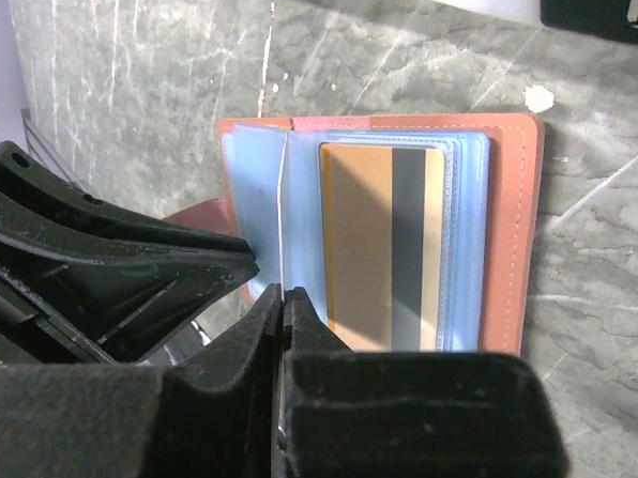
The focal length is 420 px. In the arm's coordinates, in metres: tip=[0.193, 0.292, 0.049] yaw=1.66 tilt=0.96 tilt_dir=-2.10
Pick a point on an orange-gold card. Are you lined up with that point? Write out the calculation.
Orange-gold card: pixel (381, 246)
Going straight down, the gripper lands at: (352, 267)
Offset right in the picture ≈ 0.013 m
Offset up in the picture ≈ 0.014 m
Picture right, in the arm's axes = (cos(yaw), sin(yaw)) = (cos(1.66), sin(1.66)) = (-0.089, 0.996)
Picture up, in the arm's axes = (-sin(yaw), cos(yaw)) = (-0.996, -0.089)
Move = offset right × picture right + offset up × picture up = 0.013 × (-0.089, 0.996) + 0.014 × (-0.996, -0.089) = (-0.015, 0.012) m
New position = tip + move = (0.193, 0.292) + (-0.015, 0.012) = (0.178, 0.304) m
Length of the move = √((-0.015)² + 0.012²) = 0.019 m
Lined up (within 0.02 m)? 0.019 < 0.02, so yes
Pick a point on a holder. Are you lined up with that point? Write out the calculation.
Holder: pixel (510, 235)
Going straight down, the gripper lands at: (352, 267)
Offset right in the picture ≈ 0.056 m
Offset up in the picture ≈ 0.029 m
Picture right, in the arm's axes = (cos(yaw), sin(yaw)) = (cos(1.66), sin(1.66)) = (-0.089, 0.996)
Picture up, in the arm's axes = (-sin(yaw), cos(yaw)) = (-0.996, -0.089)
Move = offset right × picture right + offset up × picture up = 0.056 × (-0.089, 0.996) + 0.029 × (-0.996, -0.089) = (-0.034, 0.053) m
New position = tip + move = (0.193, 0.292) + (-0.034, 0.053) = (0.159, 0.345) m
Length of the move = √((-0.034)² + 0.053²) = 0.063 m
Lined up (within 0.02 m)? 0.063 ≥ 0.02, so no
